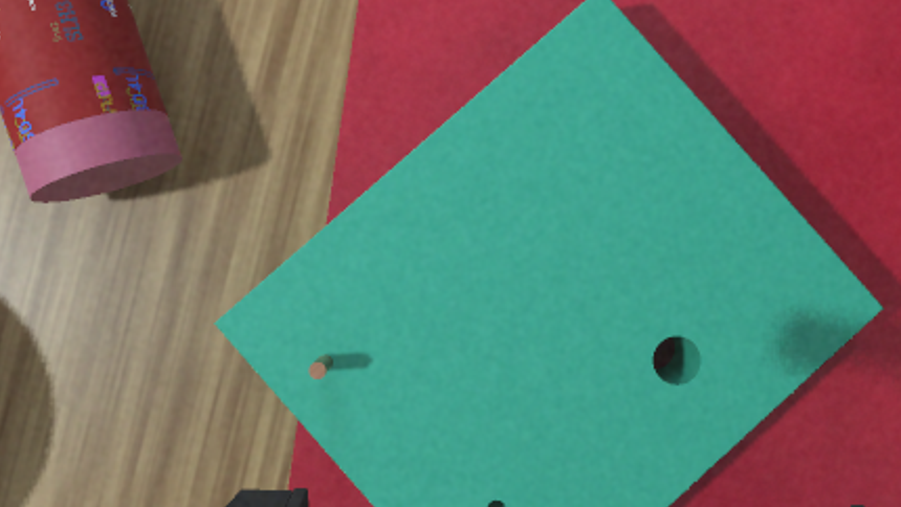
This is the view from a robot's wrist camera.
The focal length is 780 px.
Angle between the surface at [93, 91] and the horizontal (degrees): 30
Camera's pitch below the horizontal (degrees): 89
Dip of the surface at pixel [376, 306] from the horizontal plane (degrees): 0
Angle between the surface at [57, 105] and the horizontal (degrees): 3
